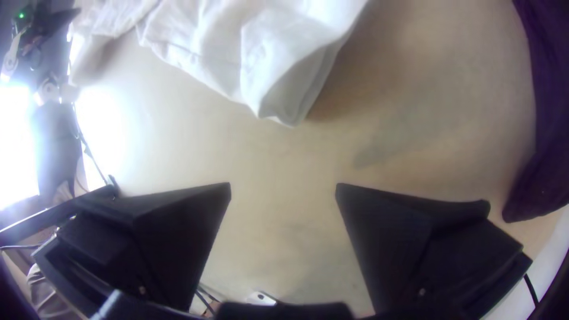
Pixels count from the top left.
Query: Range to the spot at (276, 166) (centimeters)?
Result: 14 centimeters
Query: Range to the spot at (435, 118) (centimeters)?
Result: 10 centimeters
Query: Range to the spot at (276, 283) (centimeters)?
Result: 17 centimeters
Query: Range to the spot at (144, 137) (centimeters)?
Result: 19 centimeters
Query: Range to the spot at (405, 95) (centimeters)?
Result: 10 centimeters
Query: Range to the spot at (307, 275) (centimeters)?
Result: 15 centimeters
